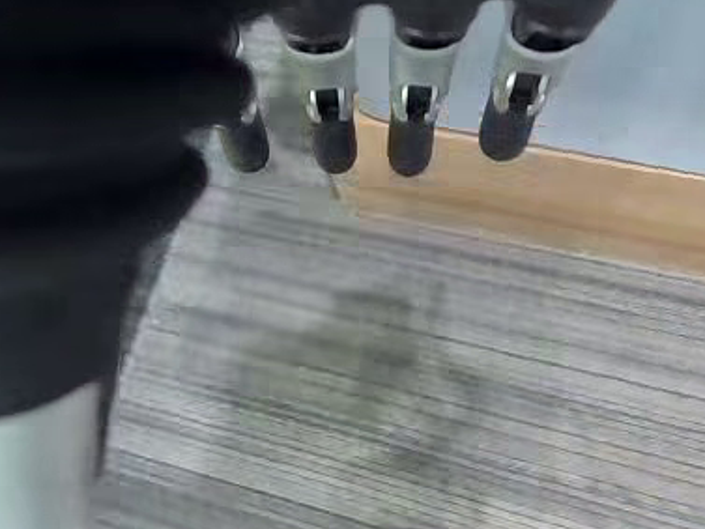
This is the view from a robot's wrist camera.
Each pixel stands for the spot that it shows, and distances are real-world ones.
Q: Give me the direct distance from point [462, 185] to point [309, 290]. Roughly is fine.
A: Around 191 millimeters, point to point.
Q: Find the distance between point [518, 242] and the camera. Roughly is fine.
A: Estimated at 577 millimeters.
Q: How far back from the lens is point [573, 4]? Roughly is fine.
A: Depth: 99 millimeters.
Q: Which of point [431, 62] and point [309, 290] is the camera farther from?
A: Point [309, 290] sits farther back.
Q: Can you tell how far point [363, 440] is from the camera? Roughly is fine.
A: That's 558 millimeters.
